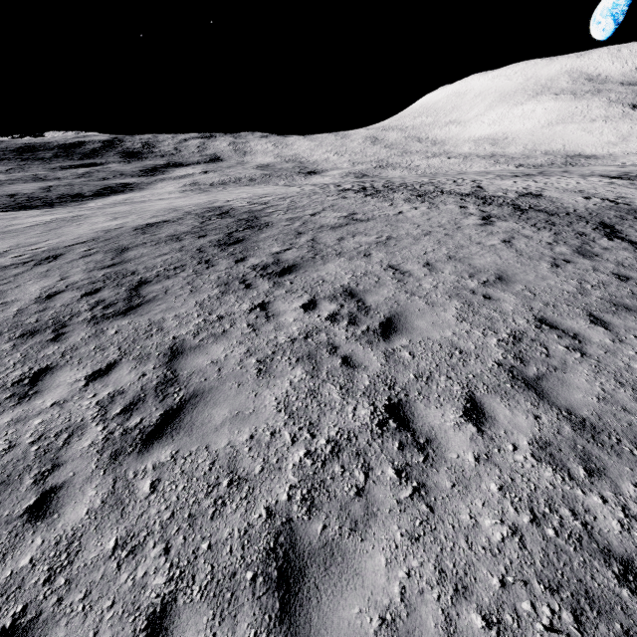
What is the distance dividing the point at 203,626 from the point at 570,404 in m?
4.87

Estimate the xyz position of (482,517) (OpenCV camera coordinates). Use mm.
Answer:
(1590, 1929, 3094)

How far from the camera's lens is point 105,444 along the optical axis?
13.2 ft

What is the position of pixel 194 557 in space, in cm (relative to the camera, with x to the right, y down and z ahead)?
(-111, 215, 286)

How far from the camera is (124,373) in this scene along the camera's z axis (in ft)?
17.3

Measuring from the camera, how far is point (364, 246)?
11297mm

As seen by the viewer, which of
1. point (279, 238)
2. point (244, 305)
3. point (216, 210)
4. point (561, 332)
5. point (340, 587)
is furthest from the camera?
point (216, 210)

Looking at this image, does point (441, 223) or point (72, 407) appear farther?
point (441, 223)

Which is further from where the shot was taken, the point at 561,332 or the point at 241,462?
the point at 561,332

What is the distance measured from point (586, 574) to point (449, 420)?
5.86ft

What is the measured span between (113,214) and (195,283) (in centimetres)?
1568

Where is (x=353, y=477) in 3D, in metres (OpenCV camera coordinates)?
(0.39, 1.75, 3.50)

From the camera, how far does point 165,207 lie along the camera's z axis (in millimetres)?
22203

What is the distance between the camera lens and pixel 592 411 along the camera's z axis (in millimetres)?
4227

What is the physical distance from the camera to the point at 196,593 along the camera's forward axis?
8.64ft

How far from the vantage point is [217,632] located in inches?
95.3

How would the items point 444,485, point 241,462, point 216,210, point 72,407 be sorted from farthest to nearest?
point 216,210, point 72,407, point 241,462, point 444,485

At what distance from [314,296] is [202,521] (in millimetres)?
5314

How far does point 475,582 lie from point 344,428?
1.91 m

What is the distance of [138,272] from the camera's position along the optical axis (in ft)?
31.7

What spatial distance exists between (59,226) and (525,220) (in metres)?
22.8

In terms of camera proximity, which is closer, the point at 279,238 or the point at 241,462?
the point at 241,462

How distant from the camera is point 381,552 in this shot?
9.36 ft
